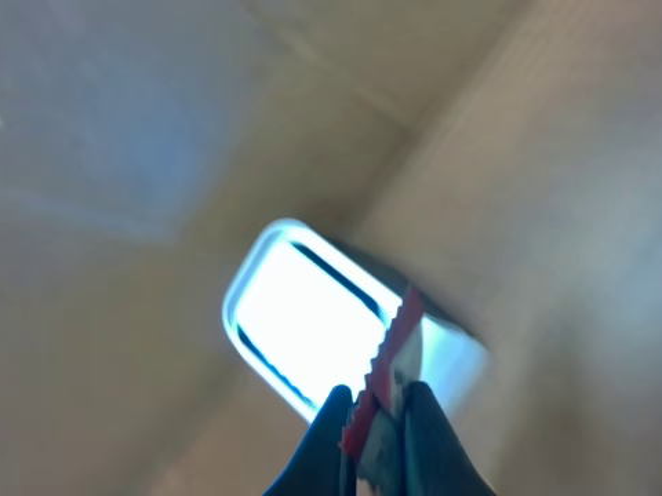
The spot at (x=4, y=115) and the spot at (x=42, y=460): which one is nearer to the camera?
the spot at (x=4, y=115)

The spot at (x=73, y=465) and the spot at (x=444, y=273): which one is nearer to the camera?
the spot at (x=444, y=273)

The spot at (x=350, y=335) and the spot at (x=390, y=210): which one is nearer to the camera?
the spot at (x=350, y=335)

